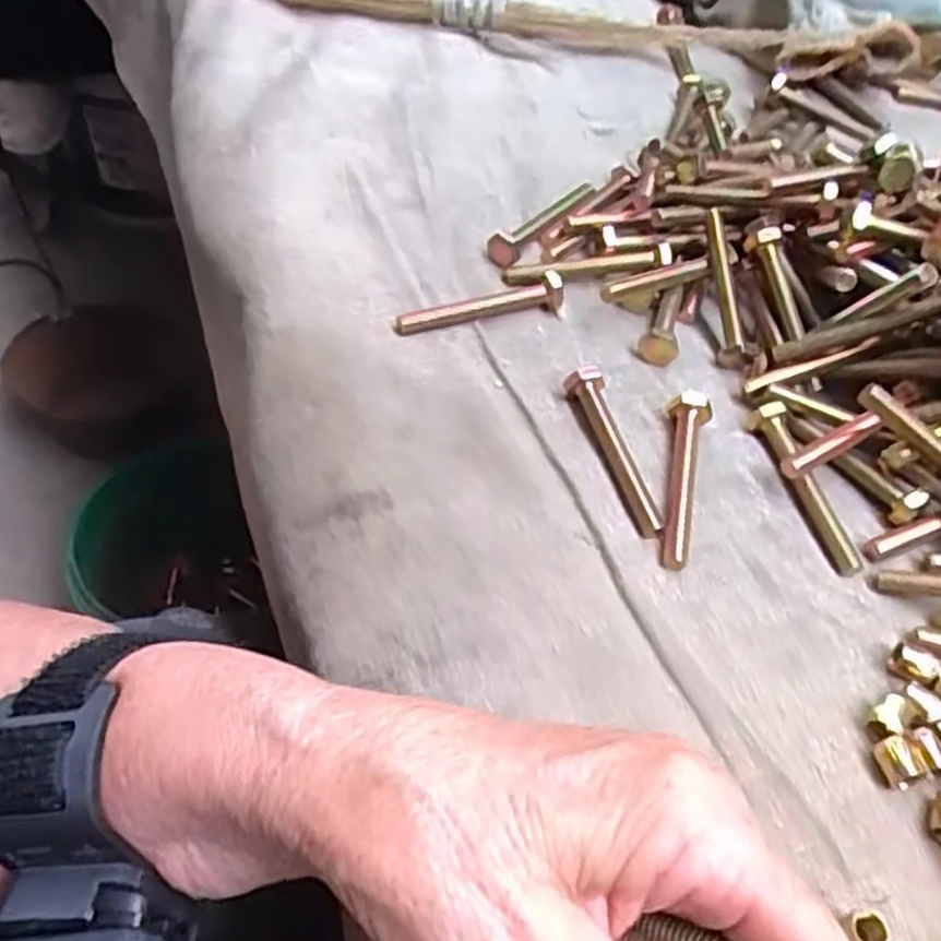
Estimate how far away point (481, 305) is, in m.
0.309
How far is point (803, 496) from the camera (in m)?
0.272
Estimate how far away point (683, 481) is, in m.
0.269
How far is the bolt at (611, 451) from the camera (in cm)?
28.3
